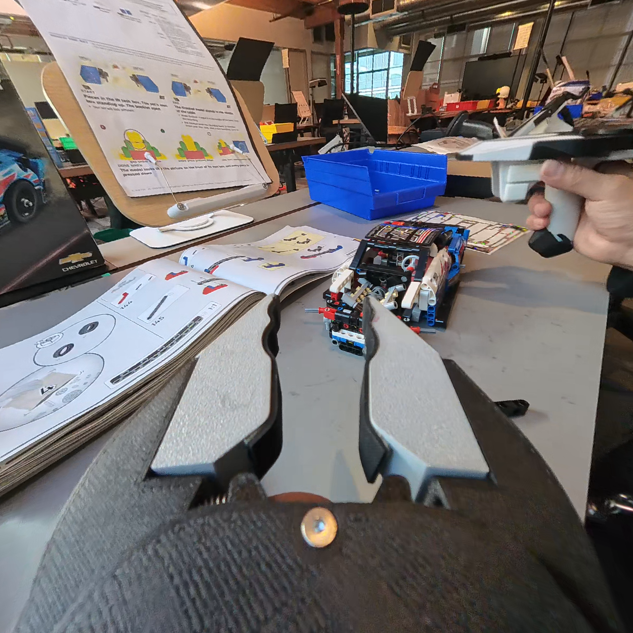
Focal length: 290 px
[INFO] relative depth the spot at pixel (619, 8) wrt the spot at pixel (442, 369): 493.6 cm
[INFO] the spot at pixel (148, 215) observed depth: 45.7 cm
[INFO] the spot at pixel (249, 317) depth (from camera): 11.4 cm
[INFO] depth at the spot at pixel (626, 455): 17.5 cm
[INFO] closer to camera (the spot at pixel (629, 571) vs the spot at pixel (59, 127)): the spot at pixel (629, 571)
